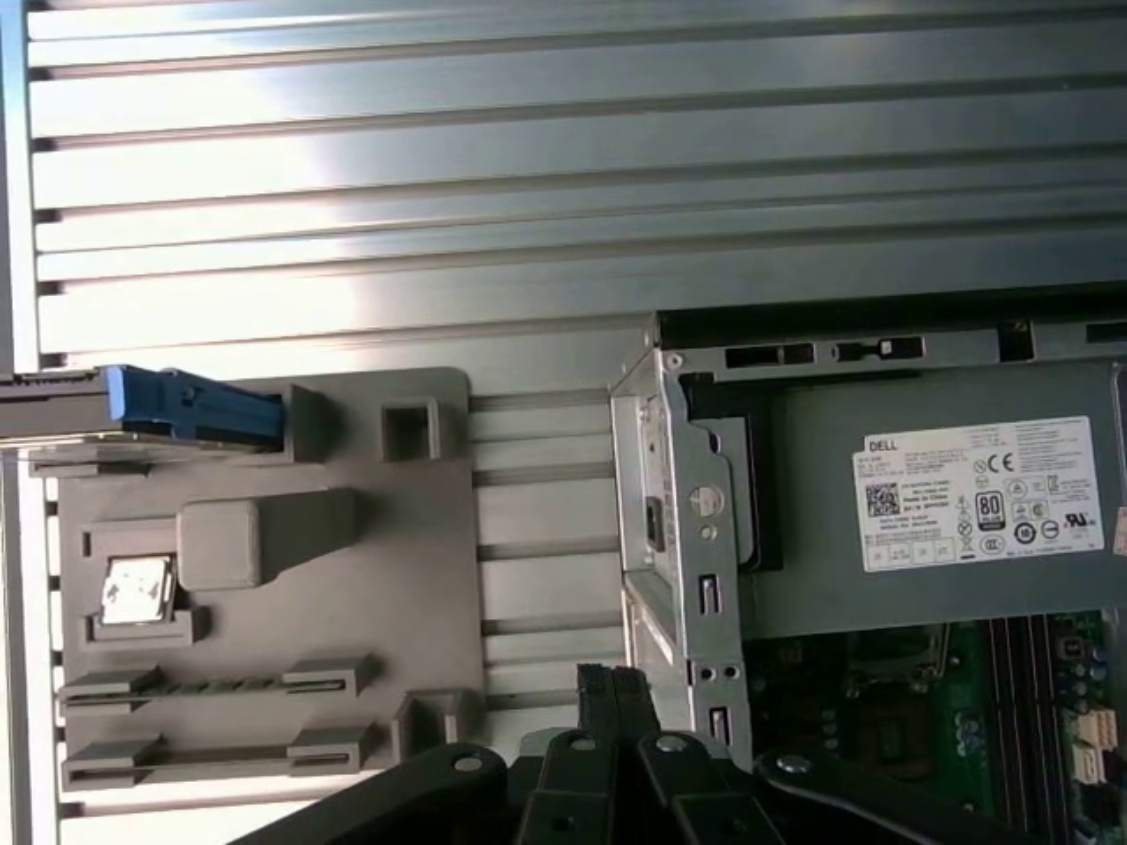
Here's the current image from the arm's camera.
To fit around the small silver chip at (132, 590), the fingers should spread 1.3 inches.
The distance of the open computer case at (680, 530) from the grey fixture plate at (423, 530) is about 7.9 inches.
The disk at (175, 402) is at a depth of 9.2 inches.
